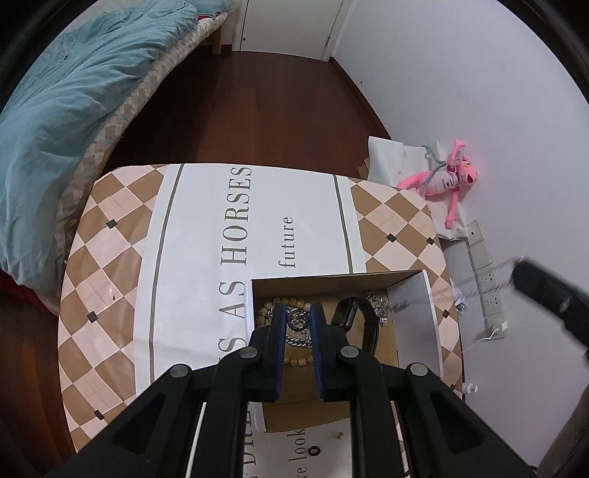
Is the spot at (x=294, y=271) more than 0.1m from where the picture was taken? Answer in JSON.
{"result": true}
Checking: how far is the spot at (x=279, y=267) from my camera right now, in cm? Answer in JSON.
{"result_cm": 25.2}
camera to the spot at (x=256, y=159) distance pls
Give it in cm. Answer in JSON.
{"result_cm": 89.7}
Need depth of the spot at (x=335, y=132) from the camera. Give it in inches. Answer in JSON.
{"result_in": 43.5}
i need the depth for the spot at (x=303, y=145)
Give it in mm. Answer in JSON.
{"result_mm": 995}
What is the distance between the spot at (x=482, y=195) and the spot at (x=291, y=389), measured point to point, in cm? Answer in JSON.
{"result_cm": 84.8}
